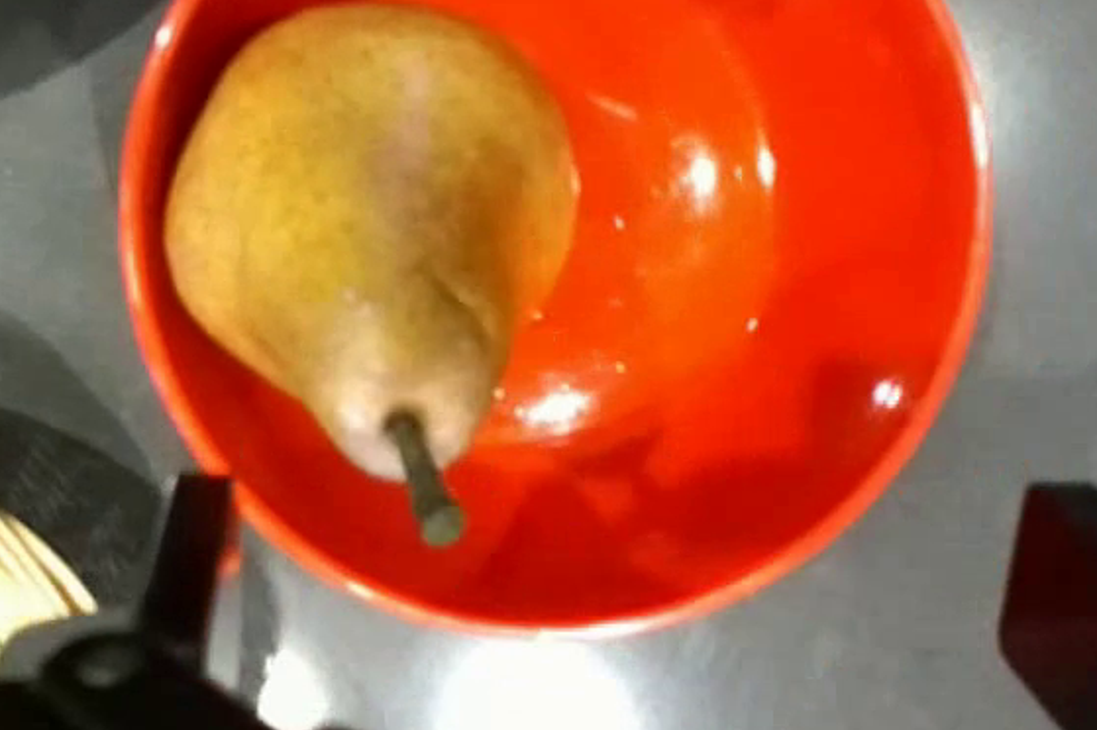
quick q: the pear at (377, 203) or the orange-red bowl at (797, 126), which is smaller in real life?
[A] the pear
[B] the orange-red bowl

[A] the pear

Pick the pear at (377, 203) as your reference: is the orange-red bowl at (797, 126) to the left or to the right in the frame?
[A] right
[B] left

[A] right

